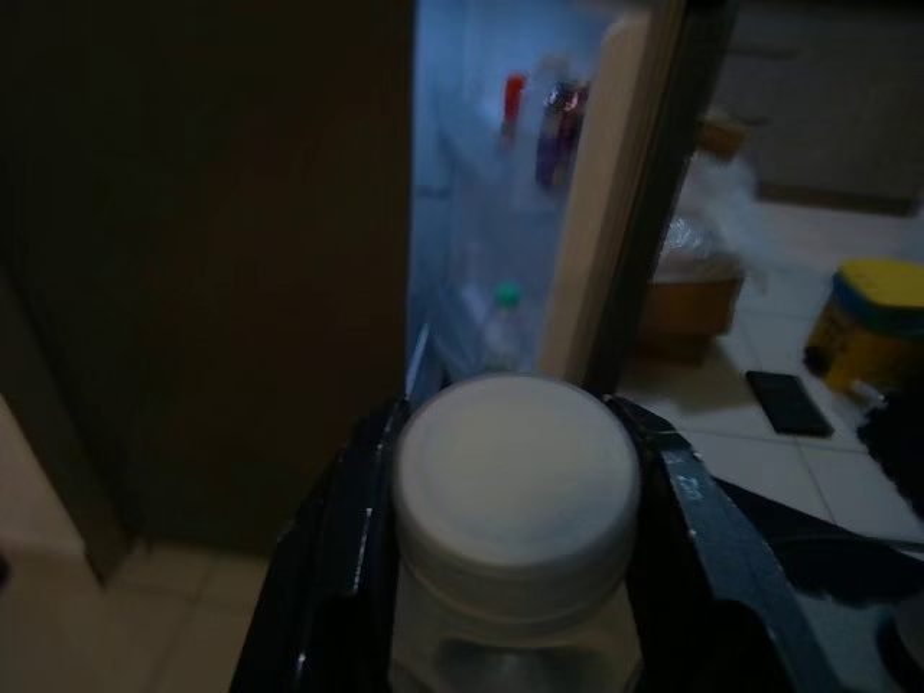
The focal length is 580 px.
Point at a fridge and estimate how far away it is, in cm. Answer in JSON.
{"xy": [575, 241], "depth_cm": 56.4}
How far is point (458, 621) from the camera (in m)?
0.08
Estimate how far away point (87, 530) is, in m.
0.87
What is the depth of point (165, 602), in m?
0.90
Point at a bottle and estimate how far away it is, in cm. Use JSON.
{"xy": [501, 347], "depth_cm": 94.3}
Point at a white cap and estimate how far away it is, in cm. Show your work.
Position in the image: (517, 480)
Edges: (499, 622), (531, 375)
Apparent size = √((531 − 499)² + (622 − 375)²) = 249 px
Real size ≈ 3.7 cm
Depth = focal length × real size ÷ apparent size = 580 × 3.7 ÷ 249 = 8.6 cm
